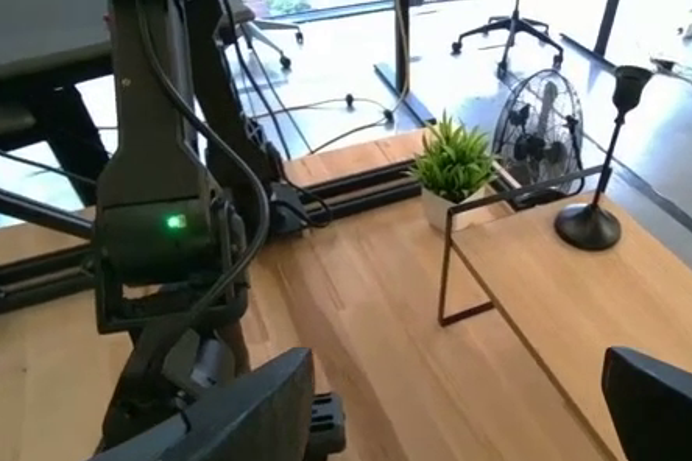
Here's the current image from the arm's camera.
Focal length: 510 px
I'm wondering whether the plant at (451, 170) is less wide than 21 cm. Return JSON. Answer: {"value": true}
